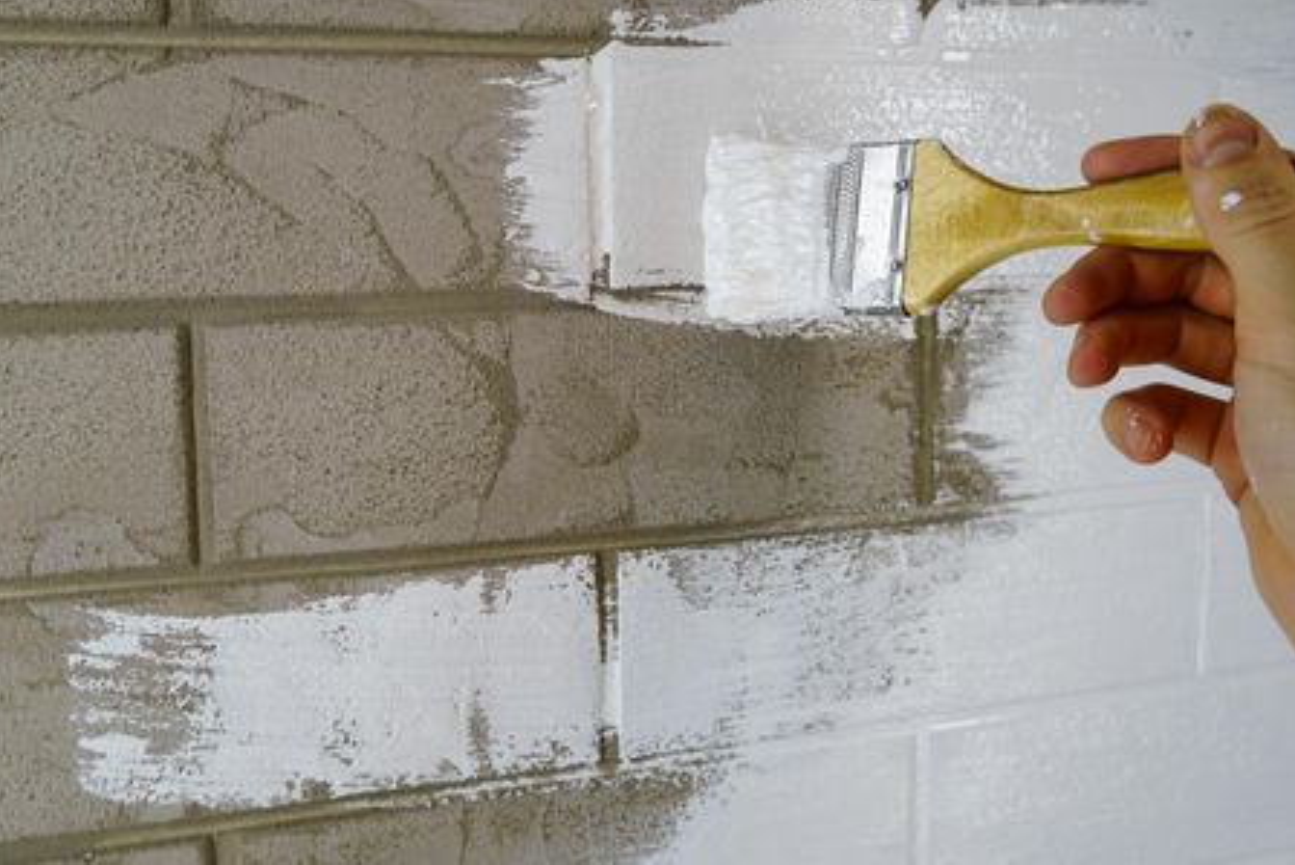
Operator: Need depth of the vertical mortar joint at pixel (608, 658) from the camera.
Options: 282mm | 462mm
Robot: 462mm
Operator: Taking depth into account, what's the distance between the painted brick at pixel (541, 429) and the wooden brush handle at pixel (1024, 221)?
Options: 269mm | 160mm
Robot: 160mm
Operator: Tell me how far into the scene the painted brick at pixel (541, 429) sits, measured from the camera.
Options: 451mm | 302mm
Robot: 451mm
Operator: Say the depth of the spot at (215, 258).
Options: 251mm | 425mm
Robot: 425mm
